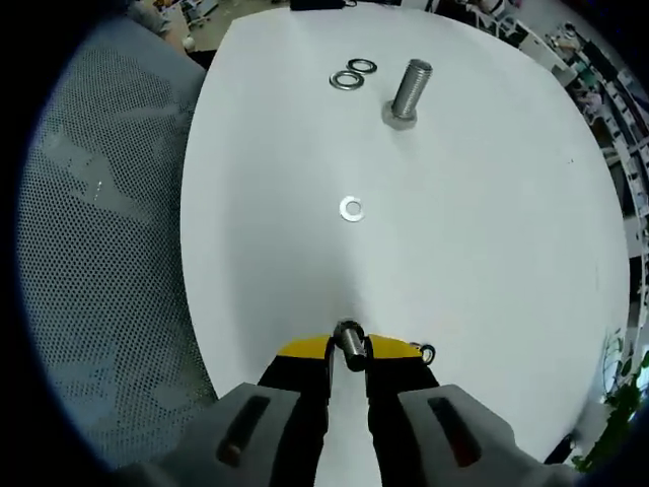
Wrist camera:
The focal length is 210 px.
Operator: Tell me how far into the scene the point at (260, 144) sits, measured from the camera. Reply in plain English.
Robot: Along the camera's viewing axis, the point at (260, 144) is 15.9 cm out.
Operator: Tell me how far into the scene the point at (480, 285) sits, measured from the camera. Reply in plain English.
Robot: Along the camera's viewing axis, the point at (480, 285) is 14.8 cm out.
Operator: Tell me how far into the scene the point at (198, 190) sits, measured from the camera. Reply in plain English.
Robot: Along the camera's viewing axis, the point at (198, 190) is 14.9 cm out.
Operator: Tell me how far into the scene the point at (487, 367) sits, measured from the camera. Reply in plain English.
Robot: Along the camera's viewing axis, the point at (487, 367) is 13.5 cm out.
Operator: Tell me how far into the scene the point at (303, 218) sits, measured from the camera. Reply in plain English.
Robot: Along the camera's viewing axis, the point at (303, 218) is 14.9 cm out.
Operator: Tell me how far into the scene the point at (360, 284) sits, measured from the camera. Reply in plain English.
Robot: Along the camera's viewing axis, the point at (360, 284) is 14.3 cm out.
